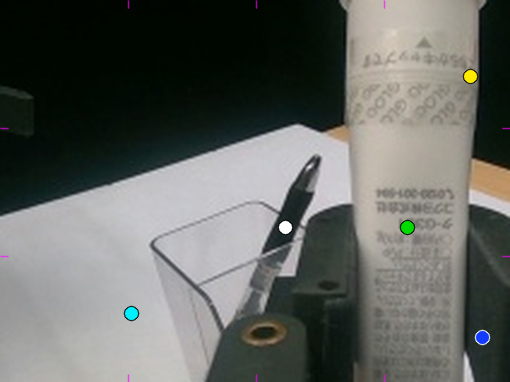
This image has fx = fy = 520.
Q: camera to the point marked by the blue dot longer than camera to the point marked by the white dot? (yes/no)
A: No
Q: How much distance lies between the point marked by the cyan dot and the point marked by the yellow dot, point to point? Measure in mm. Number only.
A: 342
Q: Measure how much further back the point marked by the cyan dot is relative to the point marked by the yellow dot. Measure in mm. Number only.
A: 305
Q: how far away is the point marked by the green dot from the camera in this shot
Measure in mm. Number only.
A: 75
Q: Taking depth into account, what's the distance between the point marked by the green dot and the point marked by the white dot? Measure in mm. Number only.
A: 172
